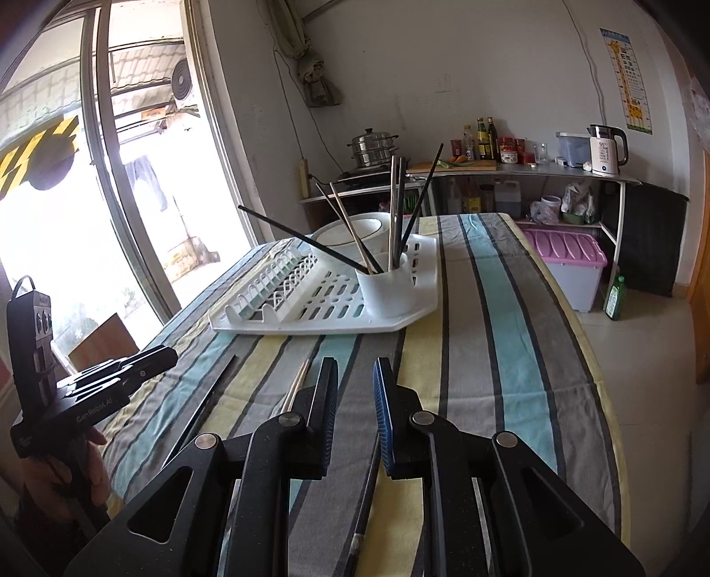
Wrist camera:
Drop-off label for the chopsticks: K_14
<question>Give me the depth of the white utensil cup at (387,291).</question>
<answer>31.5 cm</answer>
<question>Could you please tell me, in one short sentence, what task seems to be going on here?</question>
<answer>Chopsticks seem to be being sorted between the table and a white cup on a rack.</answer>
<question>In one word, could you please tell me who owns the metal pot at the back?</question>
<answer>Unknown</answer>
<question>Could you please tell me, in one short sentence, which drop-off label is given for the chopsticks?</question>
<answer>The drop-off label for the chopsticks is K_14.</answer>
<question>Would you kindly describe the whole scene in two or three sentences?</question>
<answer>A table with a striped cloth stands in a room beside a large bright window, with a white rack, a cup and several chopsticks on it. Behind it, a shelf along the wall holds a metal pot, bottles, jars and a kettle. Dark gripper jaws are visible in the foreground, and a hand holding another dark gripper-like device is at the left.</answer>
